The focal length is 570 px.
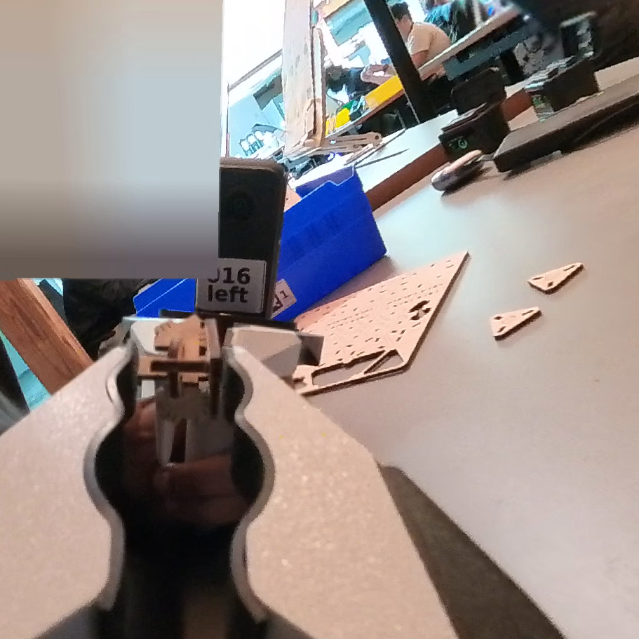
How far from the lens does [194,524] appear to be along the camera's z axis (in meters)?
0.28

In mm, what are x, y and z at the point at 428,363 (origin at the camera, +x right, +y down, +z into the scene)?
(61, 32, 386)

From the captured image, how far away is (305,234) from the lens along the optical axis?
2.064 feet

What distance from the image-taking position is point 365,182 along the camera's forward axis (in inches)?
41.46

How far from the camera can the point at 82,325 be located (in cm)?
240.0

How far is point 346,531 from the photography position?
8.1cm

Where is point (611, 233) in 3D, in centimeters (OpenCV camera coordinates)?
(17.4, -4.8, 43.0)

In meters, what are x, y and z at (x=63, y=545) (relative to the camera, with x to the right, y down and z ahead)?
(-0.035, 0.031, 0.068)

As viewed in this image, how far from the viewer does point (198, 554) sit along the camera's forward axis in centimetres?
30.1

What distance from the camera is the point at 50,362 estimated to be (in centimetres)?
190.0

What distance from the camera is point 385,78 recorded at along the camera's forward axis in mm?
4875

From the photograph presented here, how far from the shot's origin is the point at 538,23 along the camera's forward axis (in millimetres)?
2034
